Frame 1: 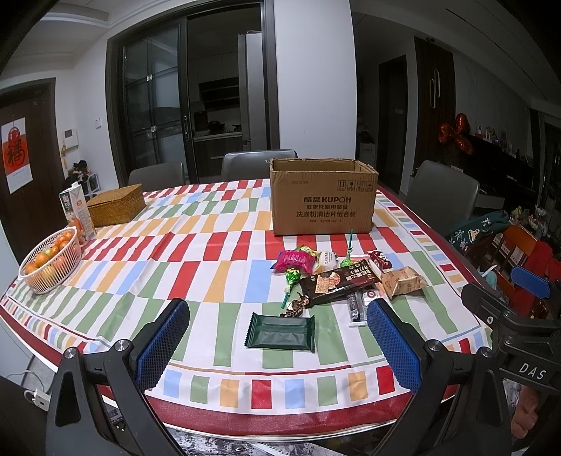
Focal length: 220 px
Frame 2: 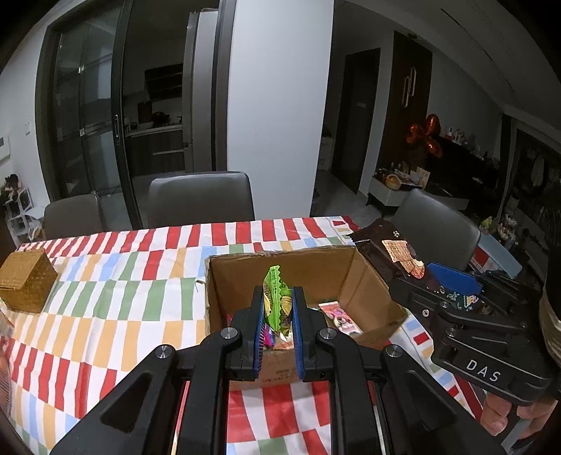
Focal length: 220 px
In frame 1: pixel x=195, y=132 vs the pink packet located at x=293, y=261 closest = pink packet located at x=293, y=261
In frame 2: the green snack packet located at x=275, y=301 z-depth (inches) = 4.4
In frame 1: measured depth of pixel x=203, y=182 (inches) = 133.2
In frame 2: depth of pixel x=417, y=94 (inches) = 67.9
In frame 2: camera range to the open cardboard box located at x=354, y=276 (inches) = 13.4
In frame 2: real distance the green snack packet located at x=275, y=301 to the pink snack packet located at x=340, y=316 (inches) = 11.6
